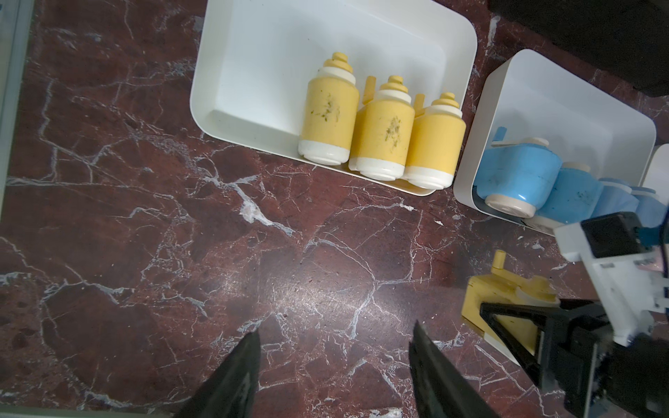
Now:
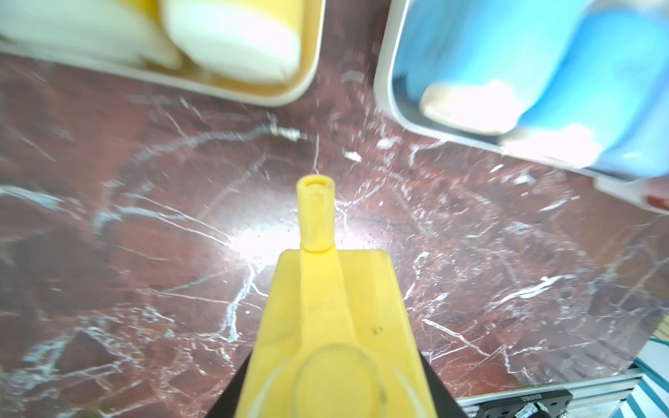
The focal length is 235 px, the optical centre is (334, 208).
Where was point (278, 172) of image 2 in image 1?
[399, 227]
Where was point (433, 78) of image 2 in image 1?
[495, 191]
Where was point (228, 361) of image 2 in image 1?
[345, 355]
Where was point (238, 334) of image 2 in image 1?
[356, 334]
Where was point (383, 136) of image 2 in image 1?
[456, 212]
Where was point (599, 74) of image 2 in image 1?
[569, 196]
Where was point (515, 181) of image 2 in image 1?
[533, 247]
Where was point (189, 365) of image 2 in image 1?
[321, 354]
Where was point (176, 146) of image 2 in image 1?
[354, 209]
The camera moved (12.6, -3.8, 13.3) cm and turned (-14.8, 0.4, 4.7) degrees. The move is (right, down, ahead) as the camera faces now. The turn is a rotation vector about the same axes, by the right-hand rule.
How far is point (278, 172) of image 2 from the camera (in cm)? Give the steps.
Match in image 1: (399, 227)
Lens distortion: small
Without the rotation = (399, 227) rotated by (14.8, -0.4, -4.7) degrees = (397, 160)
Parallax in x = 397 - 278 = 119 px
Pixels from centre = 397 - 334 = 63 px
Depth = (focal length * move right - pixels from centre * move ahead) / parallax = (235 * 12.6 - 63 * 13.3) / 119 = (2961 - 837.9) / 119 = 2123.1 / 119 = 17.8 cm
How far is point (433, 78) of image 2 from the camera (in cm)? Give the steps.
Match in image 1: (495, 191)
Lens distortion: small, but non-square pixels can throw off triangulation
Estimated depth ~ 11.7 cm
